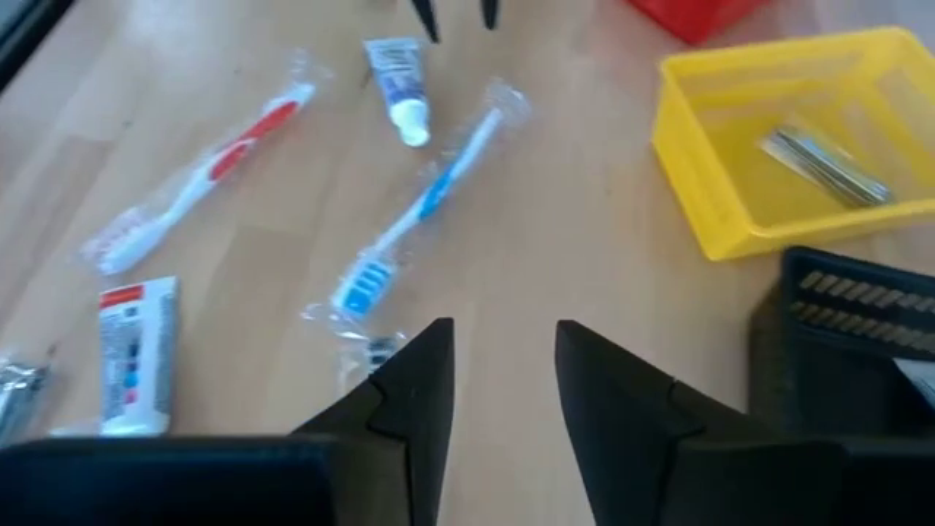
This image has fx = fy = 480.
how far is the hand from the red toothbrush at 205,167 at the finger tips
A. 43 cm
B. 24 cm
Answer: B
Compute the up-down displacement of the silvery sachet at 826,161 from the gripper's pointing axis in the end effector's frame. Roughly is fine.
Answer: up by 1 cm
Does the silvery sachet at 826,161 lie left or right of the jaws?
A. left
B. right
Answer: B
